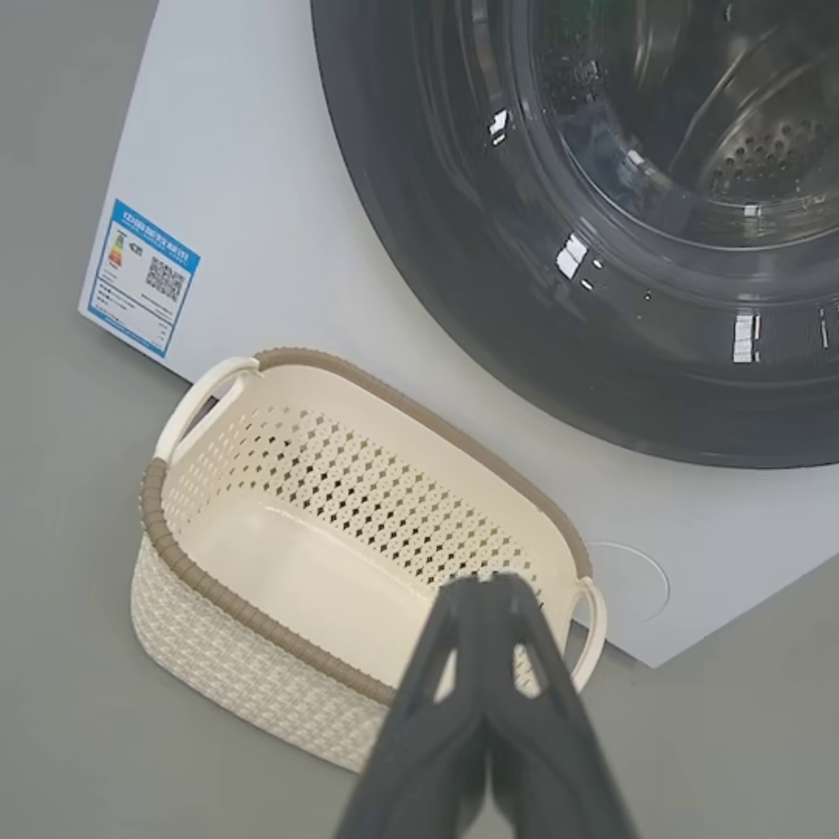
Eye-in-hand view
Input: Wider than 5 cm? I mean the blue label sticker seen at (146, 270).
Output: yes
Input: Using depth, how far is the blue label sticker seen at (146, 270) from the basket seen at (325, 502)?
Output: 21.7 cm
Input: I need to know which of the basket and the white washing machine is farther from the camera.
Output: the basket
